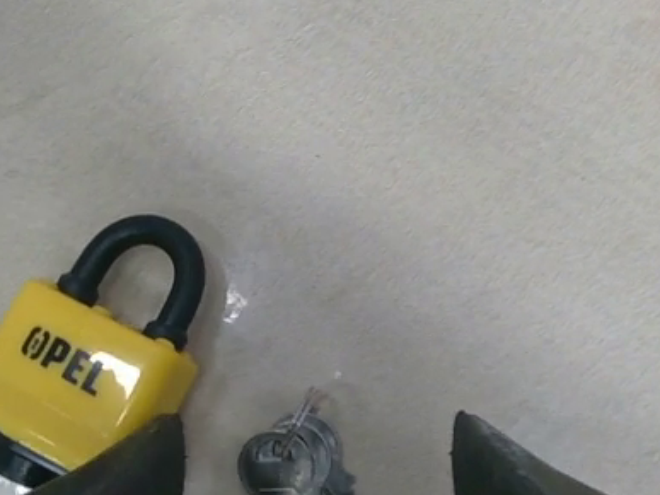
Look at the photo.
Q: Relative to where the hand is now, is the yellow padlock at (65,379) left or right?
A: left
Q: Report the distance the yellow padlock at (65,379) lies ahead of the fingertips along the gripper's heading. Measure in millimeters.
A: 8 millimetres
